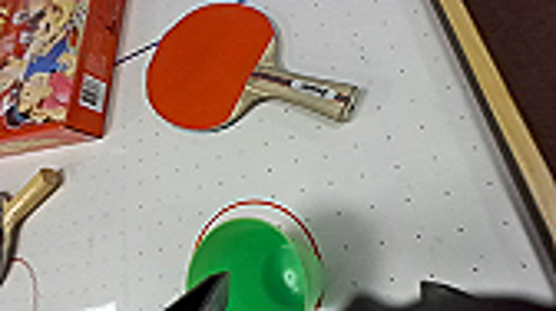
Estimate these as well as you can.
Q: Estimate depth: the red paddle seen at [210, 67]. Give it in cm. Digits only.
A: 32.2
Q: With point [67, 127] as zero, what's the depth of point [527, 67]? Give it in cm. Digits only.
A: -13.7
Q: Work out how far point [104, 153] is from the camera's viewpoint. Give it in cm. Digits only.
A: 37.3
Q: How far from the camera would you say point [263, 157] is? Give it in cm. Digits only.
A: 27.9
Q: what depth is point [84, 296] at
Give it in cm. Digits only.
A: 32.3
